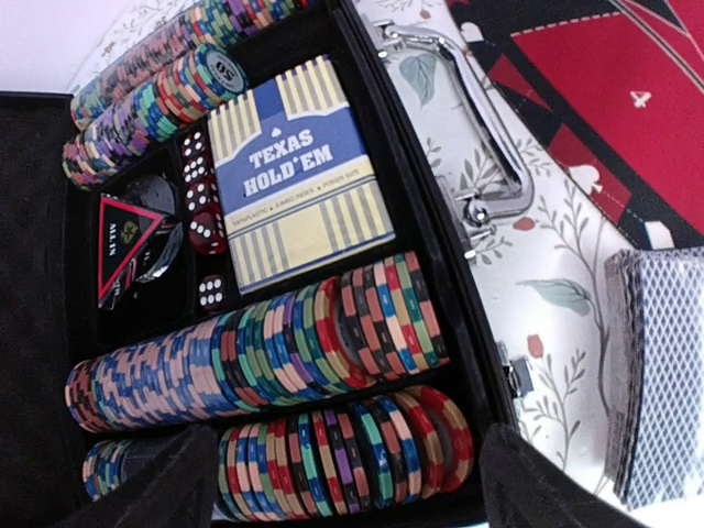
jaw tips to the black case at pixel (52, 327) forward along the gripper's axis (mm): 66
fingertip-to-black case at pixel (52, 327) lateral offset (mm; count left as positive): +166
